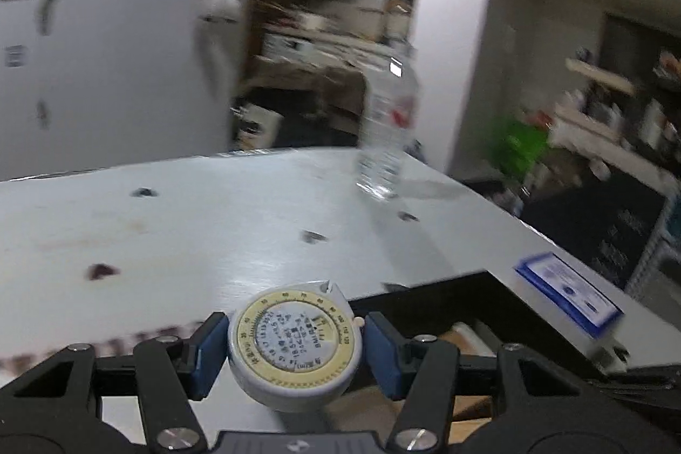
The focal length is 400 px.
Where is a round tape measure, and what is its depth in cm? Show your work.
Position in the image: (296, 339)
Edge pixels: (229, 357), (361, 339)
Size in the image = √((361 - 229)² + (357 - 339)²) = 133 px
True size ≈ 4.4 cm
Distance = focal length · true size / size in the image = 400 · 4.4 / 133 = 13.2 cm
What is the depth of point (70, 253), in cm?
35.8
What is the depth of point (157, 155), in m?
1.142
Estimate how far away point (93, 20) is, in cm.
85.9
